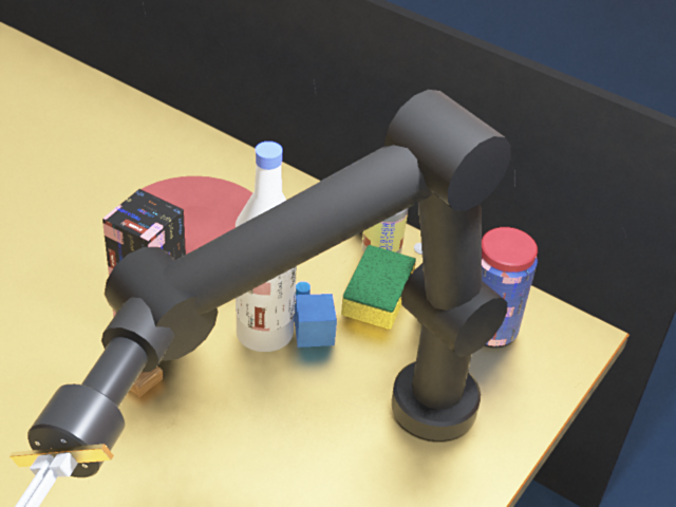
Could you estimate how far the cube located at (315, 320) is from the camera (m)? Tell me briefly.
Its depth is about 1.40 metres.

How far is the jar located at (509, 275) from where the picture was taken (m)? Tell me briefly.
1.36 metres from the camera.

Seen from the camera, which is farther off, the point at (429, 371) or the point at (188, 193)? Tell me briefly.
The point at (188, 193), I'd say.

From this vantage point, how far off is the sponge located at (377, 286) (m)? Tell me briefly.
About 1.47 metres from the camera.

